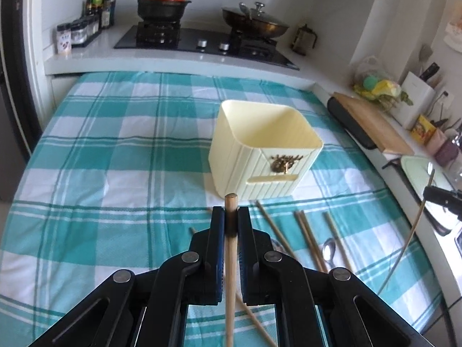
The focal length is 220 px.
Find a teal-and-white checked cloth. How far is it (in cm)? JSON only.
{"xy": [115, 184], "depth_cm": 34.1}
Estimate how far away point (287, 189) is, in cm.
39.3
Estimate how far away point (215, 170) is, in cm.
38.6
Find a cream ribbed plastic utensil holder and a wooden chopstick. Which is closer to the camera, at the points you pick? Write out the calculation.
Cream ribbed plastic utensil holder: at (257, 138), depth ≈ 43.5 cm
Wooden chopstick: at (283, 240), depth ≈ 33.5 cm
Compare the depths: 33.5 < 43.5
Closer: wooden chopstick
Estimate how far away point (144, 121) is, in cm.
47.4
